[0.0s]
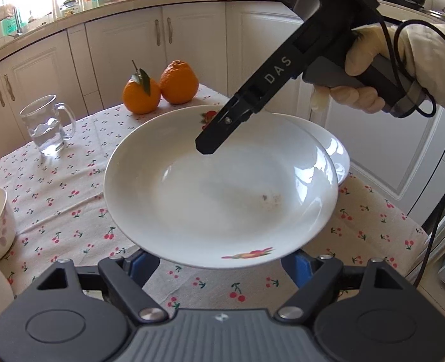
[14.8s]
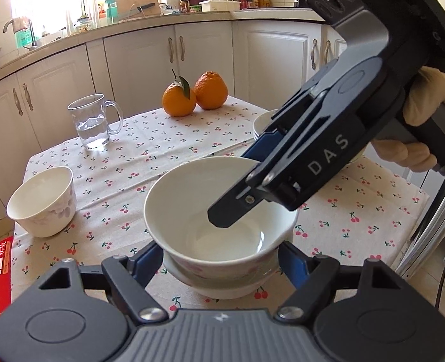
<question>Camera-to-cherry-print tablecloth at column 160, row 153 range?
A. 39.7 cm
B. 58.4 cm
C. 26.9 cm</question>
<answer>A</answer>
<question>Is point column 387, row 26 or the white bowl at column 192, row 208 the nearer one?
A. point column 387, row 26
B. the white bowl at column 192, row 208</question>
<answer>A</answer>
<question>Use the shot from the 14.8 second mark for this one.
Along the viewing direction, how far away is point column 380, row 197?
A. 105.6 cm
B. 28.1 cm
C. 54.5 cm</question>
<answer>B</answer>
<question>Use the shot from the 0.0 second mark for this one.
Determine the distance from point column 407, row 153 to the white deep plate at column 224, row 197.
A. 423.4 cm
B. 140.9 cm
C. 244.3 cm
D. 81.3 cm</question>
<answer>D</answer>
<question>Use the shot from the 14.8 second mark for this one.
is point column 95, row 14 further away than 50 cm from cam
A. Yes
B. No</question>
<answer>A</answer>
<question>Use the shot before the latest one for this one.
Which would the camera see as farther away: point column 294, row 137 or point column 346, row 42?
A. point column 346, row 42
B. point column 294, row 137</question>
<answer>B</answer>
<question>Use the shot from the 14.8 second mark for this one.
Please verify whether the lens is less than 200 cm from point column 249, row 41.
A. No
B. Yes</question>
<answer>B</answer>
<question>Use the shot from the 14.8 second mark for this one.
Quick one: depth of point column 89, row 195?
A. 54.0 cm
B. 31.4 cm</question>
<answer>B</answer>
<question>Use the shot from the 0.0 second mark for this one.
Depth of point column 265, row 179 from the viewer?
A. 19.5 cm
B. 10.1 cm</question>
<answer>A</answer>
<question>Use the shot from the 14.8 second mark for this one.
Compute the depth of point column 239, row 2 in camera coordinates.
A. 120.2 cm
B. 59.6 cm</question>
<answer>A</answer>
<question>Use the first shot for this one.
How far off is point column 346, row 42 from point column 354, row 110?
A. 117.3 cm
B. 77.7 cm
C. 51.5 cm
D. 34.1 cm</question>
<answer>B</answer>
